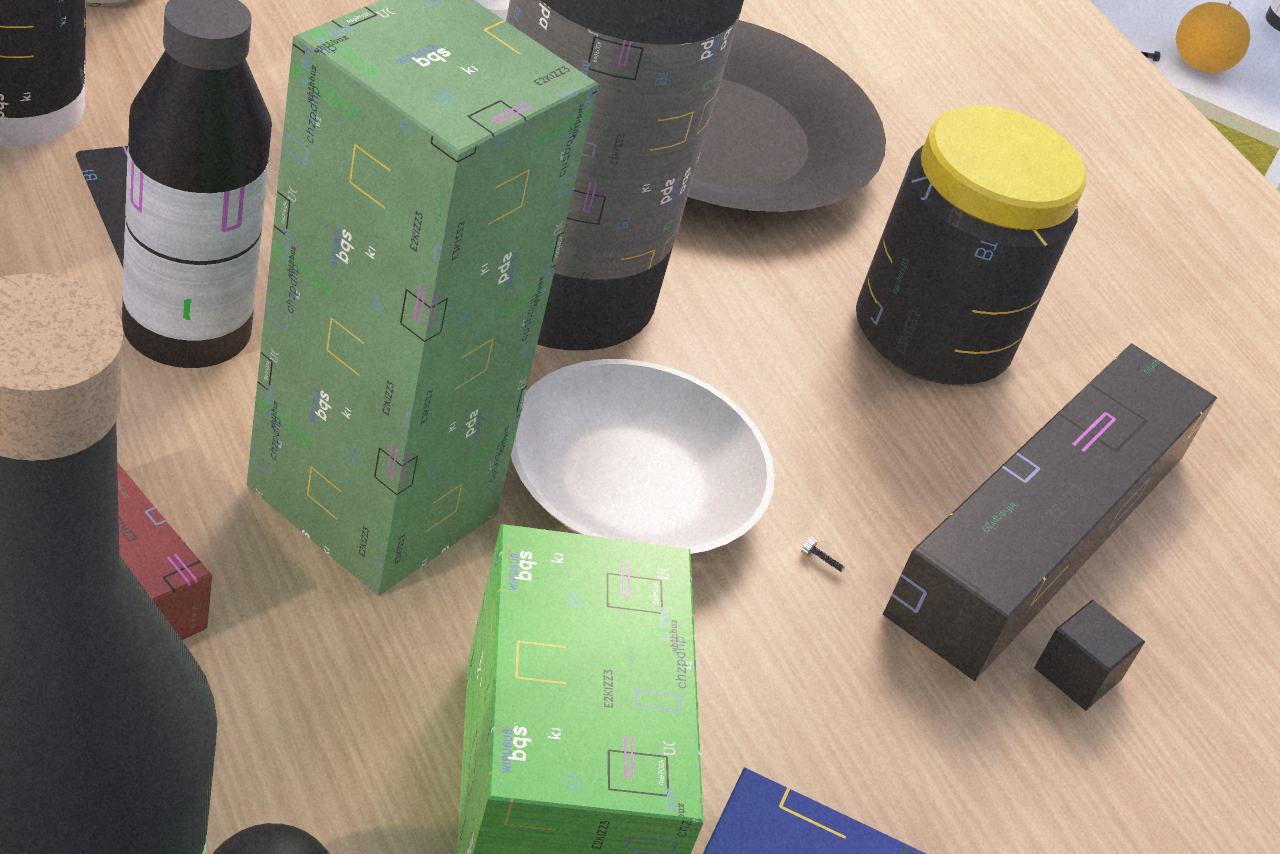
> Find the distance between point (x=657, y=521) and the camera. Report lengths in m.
0.751
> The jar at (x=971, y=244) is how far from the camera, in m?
0.795
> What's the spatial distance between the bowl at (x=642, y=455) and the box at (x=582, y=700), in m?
0.198
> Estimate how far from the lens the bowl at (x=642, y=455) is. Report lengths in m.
0.776
